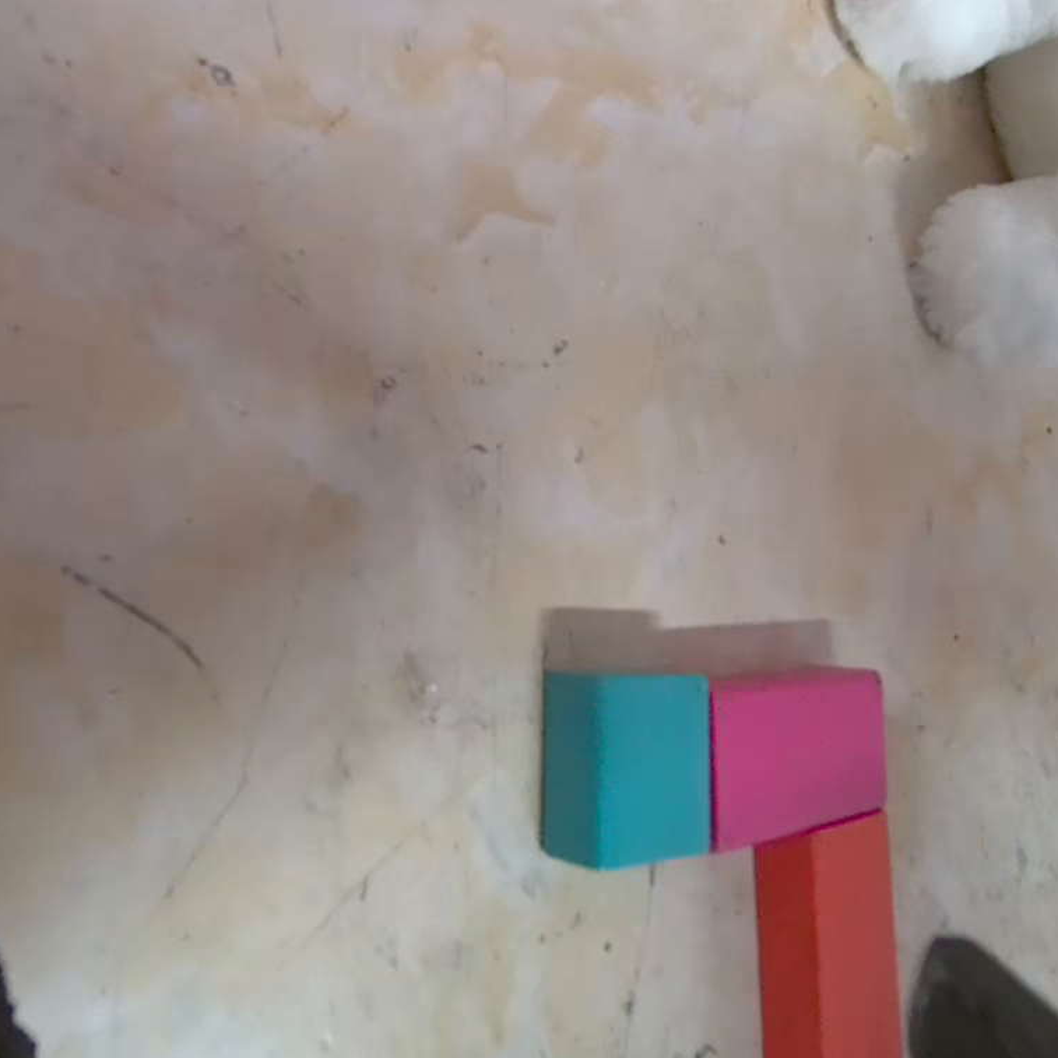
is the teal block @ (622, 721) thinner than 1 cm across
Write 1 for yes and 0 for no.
0
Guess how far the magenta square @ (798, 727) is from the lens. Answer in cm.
19 cm
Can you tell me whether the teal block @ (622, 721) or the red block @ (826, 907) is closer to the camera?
the teal block
